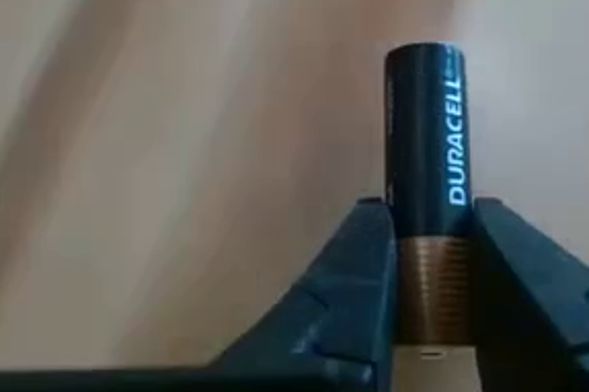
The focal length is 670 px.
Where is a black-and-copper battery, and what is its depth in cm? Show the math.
Position in the image: (429, 179)
Edges: (426, 43), (431, 343)
Span in pixels = √((431 - 426)² + (343 - 43)²) = 300 px
Physical span ≈ 4.6 cm
Depth = focal length · physical span / span in pixels = 670 · 4.6 / 300 = 10.3 cm
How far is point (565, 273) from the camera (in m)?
0.077
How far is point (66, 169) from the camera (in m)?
0.120
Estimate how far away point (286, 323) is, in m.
0.066
